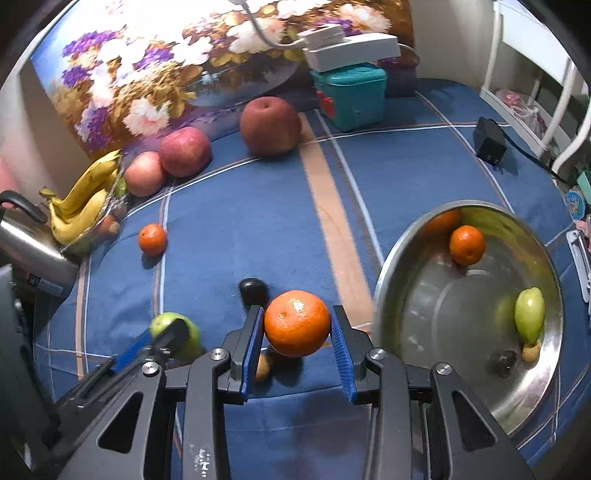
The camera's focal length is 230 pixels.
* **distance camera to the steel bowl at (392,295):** 6.3 inches
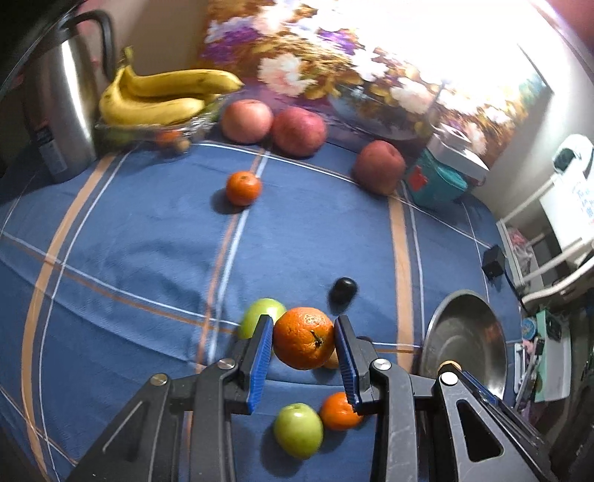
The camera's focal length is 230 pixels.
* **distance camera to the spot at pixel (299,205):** 10.5 inches
